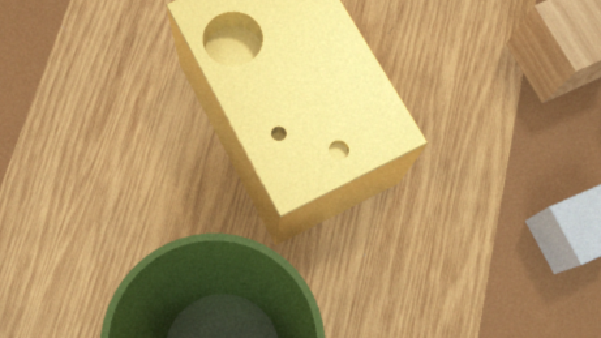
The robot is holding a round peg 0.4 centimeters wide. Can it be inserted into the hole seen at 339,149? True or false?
true
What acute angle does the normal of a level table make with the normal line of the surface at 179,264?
approximately 82°
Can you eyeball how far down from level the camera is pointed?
approximately 72°
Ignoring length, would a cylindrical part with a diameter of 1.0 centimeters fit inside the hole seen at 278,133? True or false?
false
